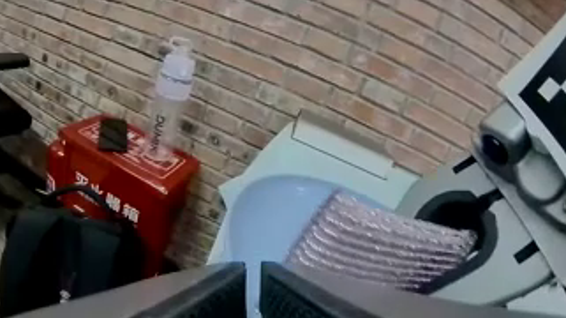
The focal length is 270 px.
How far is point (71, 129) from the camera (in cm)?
65.4
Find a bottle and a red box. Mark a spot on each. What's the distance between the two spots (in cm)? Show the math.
Bottle: pixel (177, 69), depth ≈ 59.4 cm
Red box: pixel (145, 189), depth ≈ 60.9 cm
Difference in the image plane ≈ 29.5 cm
Depth difference = 60.9 - 59.4 = 1.5 cm
Distance = sqrt(difference in the image plane^2 + depth difference^2) = sqrt(29.5^2 + 1.5^2) = 29.5 cm
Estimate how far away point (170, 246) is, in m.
0.904
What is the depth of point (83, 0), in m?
0.761
